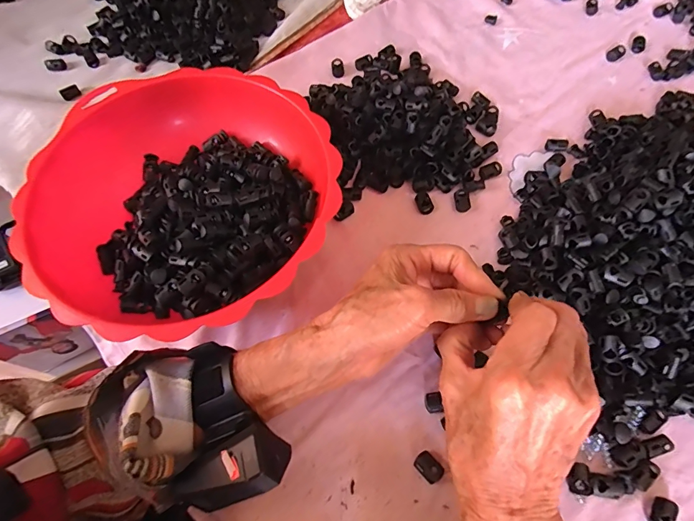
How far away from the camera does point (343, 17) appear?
0.513 m

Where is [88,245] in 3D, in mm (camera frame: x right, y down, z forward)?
(-215, -12, 335)

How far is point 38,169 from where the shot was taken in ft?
1.068

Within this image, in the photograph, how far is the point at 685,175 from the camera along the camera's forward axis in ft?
1.077

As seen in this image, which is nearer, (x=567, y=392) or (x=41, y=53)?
(x=567, y=392)

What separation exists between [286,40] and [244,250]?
1.027ft

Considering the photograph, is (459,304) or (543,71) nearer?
(459,304)

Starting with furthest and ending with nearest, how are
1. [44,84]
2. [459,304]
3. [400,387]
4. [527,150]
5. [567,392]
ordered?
[44,84], [527,150], [400,387], [459,304], [567,392]

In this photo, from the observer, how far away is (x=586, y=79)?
1.492 ft

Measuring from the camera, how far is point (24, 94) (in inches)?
17.46

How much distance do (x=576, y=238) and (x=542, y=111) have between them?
17.7 centimetres

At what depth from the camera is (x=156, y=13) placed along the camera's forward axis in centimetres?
48.0

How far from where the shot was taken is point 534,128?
16.54 inches

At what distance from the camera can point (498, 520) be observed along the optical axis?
207 millimetres

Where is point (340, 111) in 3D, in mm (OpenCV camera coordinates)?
(-6, -146, 397)

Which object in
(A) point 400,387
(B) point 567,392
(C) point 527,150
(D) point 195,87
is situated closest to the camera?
(B) point 567,392

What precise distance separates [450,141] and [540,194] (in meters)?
0.097

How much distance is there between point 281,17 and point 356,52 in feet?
0.384

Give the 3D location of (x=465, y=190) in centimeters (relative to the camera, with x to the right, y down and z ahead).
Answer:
(11.2, -6.6, 38.1)

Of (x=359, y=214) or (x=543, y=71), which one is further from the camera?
(x=543, y=71)

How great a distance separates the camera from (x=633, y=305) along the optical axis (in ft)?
0.986

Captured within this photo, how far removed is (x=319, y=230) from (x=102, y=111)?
0.231m

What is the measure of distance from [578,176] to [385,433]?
0.299 m
